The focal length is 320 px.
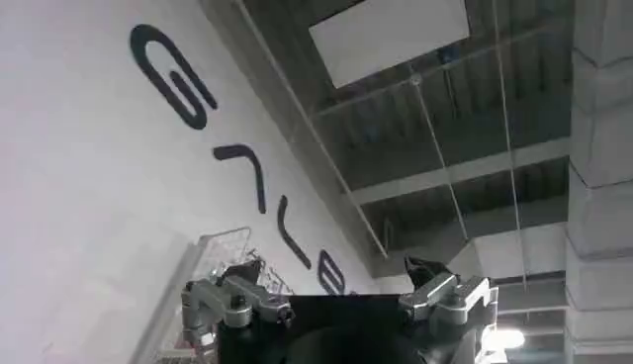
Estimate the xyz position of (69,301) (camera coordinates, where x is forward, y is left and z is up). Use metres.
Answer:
(1.005, 0.753, -0.378)

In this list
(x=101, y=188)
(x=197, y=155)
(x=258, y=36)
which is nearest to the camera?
(x=101, y=188)

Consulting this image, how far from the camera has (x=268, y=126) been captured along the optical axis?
228.0 centimetres

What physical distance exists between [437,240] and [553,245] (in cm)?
100.8

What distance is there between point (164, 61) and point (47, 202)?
0.880 m

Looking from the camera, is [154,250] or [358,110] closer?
[154,250]

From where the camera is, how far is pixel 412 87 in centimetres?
268.8

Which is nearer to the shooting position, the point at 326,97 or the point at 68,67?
the point at 68,67

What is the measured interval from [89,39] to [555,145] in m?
2.941

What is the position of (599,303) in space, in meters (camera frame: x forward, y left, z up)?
(2.635, -2.418, -1.005)

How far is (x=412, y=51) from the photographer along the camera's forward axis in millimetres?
2090

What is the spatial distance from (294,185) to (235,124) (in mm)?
647

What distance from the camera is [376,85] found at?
275.2cm

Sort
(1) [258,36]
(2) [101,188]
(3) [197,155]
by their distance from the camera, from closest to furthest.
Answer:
(2) [101,188] < (3) [197,155] < (1) [258,36]

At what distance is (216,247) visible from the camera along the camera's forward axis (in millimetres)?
1570

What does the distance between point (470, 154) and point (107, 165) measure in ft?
8.294

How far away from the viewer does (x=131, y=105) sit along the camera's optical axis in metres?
1.375

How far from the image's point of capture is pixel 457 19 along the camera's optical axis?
6.296 feet

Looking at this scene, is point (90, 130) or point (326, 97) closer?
point (90, 130)

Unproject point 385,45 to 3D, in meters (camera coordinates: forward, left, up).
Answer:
(2.097, -0.509, 0.894)

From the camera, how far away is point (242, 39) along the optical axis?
90.00 inches

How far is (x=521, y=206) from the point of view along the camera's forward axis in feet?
10.092

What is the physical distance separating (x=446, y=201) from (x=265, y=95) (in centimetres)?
213.1
